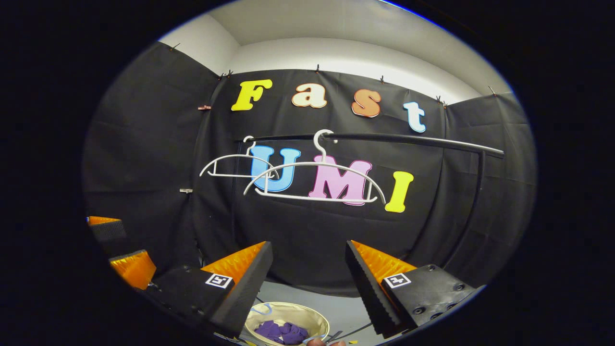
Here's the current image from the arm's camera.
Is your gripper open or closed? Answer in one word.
Open

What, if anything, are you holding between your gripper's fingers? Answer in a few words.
Nothing

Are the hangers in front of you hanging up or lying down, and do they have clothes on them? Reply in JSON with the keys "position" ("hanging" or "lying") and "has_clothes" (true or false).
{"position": "hanging", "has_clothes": false}

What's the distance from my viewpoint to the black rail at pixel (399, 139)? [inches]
9.8 in

